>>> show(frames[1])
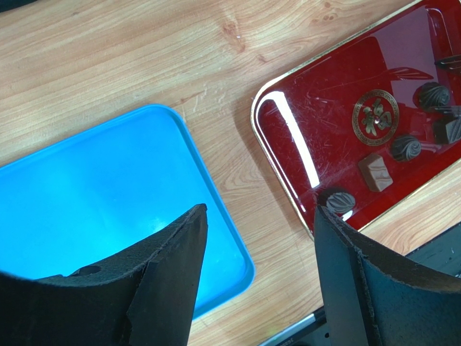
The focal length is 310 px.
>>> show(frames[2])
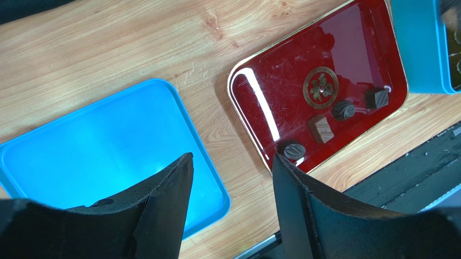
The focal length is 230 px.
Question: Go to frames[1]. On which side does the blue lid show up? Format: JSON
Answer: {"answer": "left"}

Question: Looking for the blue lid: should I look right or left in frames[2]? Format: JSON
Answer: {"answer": "left"}

